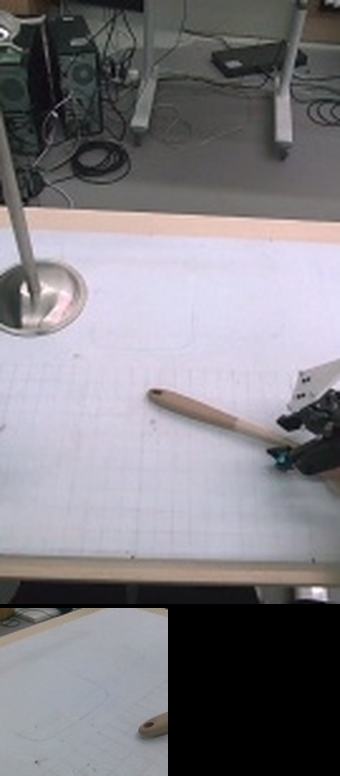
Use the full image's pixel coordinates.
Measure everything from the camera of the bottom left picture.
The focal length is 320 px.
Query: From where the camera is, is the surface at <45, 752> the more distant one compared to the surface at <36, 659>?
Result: Nope
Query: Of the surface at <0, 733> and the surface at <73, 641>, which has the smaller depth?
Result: surface at <0, 733>
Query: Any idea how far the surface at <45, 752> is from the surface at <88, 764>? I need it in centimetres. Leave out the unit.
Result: 4.8
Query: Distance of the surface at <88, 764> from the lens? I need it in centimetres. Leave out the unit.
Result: 32.6
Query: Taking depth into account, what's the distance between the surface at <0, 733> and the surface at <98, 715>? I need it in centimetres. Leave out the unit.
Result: 11.9
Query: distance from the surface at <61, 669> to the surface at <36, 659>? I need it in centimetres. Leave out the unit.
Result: 5.3
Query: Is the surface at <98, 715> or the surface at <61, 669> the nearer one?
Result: surface at <98, 715>
